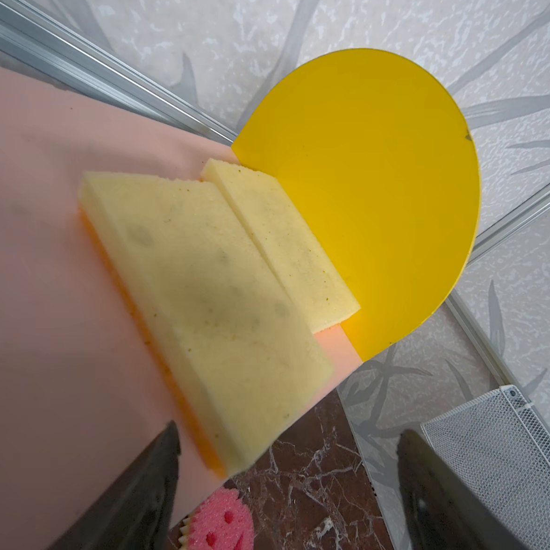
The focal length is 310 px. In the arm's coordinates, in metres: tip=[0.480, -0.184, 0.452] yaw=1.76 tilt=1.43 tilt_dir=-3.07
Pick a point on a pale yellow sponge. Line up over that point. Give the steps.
Pale yellow sponge: at (263, 206)
Spot straight below the gripper: (260, 466)
Error right in the picture ≈ -0.014 m
Error up in the picture ≈ 0.137 m
Picture right, in the arm's axes = (cos(yaw), sin(yaw)) = (cos(1.76), sin(1.76)) = (-0.188, 0.982)
Picture up, in the arm's axes = (-sin(yaw), cos(yaw)) = (-0.982, -0.188)
Move = error right · picture right + error up · picture up = -0.014 · (-0.188, 0.982) + 0.137 · (-0.982, -0.188) = (-0.132, -0.040) m
Goal = tip + move = (0.480, -0.184) + (-0.132, -0.040) = (0.348, -0.224) m
Distance to move = √((-0.132)² + (-0.040)²) = 0.138 m
Lined up before moving (within 0.02 m)? 0.138 ≥ 0.02, so no
